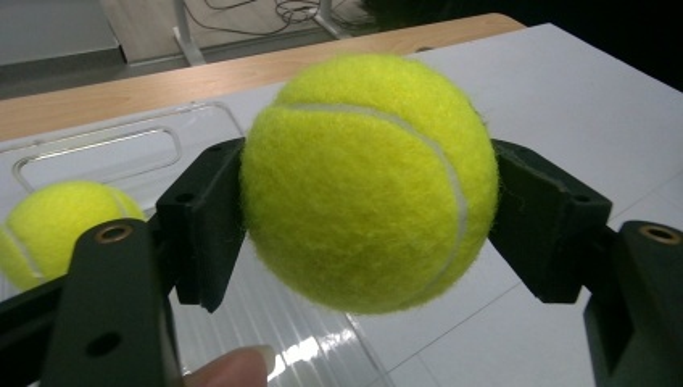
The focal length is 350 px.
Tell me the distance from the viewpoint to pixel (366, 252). 3.2 in
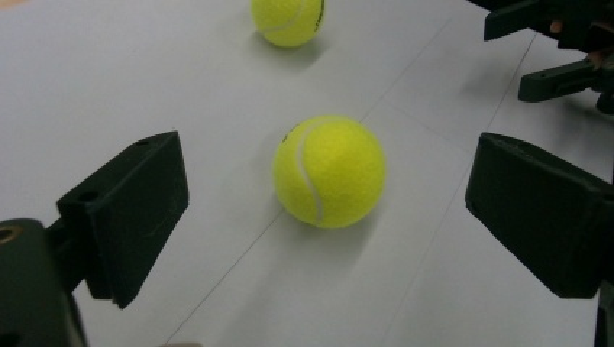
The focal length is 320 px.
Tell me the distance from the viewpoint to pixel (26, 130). 8.2 in
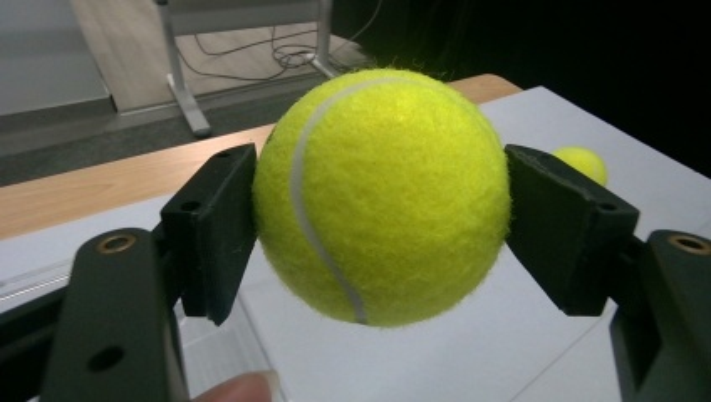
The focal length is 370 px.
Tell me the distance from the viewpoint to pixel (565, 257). 3.3 in
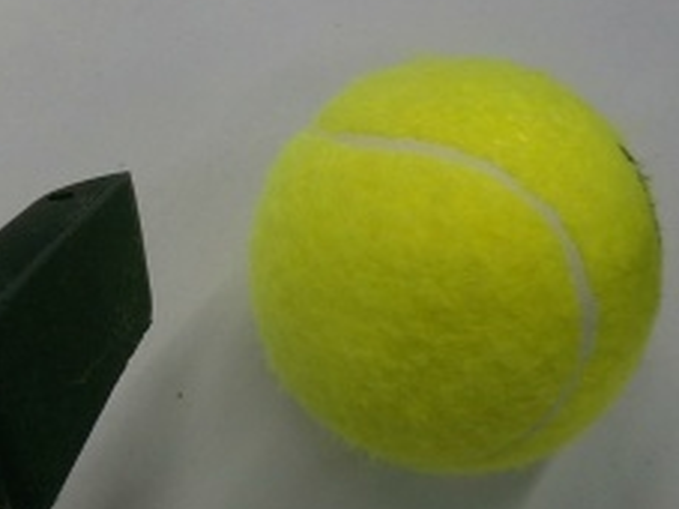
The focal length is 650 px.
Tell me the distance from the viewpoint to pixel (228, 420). 5.0 in
